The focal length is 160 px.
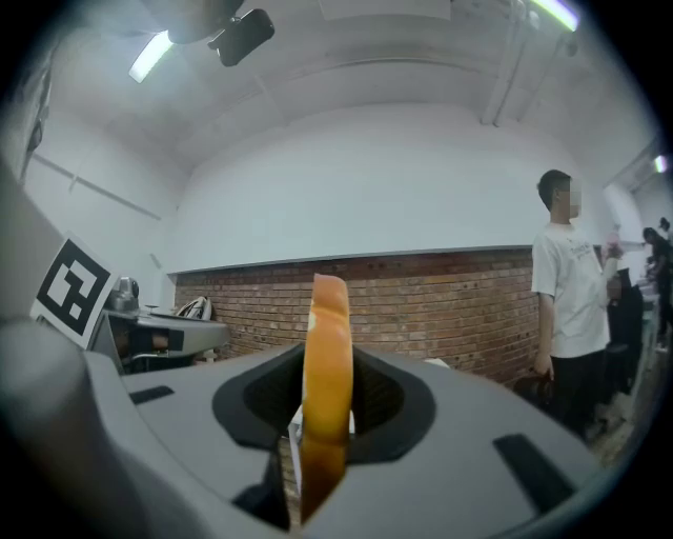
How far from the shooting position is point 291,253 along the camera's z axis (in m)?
1.012

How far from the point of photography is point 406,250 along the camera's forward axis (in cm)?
85.7

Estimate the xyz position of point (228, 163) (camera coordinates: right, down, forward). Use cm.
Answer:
(-118.1, -119.4, 143.6)

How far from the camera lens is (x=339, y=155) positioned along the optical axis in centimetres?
109.4

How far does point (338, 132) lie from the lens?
115.6 centimetres

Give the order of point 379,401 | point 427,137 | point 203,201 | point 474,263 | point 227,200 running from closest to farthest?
point 379,401 → point 474,263 → point 427,137 → point 227,200 → point 203,201

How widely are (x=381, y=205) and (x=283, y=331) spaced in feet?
3.518

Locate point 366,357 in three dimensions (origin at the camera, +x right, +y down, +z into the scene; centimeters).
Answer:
(2.0, 5.3, 8.6)

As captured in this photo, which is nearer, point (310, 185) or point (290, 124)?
point (310, 185)

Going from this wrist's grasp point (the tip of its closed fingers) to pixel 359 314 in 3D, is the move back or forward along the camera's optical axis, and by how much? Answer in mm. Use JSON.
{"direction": "forward", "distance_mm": 871}

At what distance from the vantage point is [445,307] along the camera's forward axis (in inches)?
33.71

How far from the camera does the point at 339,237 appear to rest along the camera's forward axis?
961mm

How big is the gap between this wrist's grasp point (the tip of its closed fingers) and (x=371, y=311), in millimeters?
918

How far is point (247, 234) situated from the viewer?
1134mm

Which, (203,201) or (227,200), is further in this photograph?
(203,201)

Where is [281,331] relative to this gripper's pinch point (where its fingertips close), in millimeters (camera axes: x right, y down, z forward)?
(-358, 396, 962)

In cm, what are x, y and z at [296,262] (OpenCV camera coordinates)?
(-26.5, -4.1, 114.5)

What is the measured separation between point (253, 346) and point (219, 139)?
248.0cm

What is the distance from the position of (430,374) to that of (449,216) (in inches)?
42.90

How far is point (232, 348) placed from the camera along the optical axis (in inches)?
44.16

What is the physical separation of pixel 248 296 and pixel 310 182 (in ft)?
3.296

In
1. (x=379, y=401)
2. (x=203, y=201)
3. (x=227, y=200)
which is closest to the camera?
(x=379, y=401)

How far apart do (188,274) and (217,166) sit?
4.341 feet

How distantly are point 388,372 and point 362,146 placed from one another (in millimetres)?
1436

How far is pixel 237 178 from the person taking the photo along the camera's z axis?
132.1cm

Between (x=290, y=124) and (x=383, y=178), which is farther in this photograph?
(x=290, y=124)

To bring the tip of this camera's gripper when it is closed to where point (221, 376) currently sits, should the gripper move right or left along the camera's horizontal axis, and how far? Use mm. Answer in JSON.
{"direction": "left", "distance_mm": 43}
